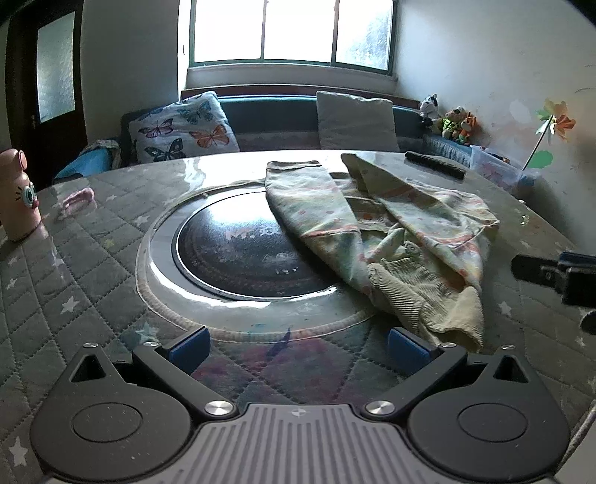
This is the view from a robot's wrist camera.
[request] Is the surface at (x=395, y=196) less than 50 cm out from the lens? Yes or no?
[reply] yes
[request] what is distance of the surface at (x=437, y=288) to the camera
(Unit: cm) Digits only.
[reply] 21.5
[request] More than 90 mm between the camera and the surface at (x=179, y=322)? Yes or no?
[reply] yes
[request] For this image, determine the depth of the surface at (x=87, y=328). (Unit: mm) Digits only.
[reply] 180
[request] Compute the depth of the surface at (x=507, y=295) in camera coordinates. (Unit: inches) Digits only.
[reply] 9.5
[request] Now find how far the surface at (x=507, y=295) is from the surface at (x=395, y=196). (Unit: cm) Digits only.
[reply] 19.5
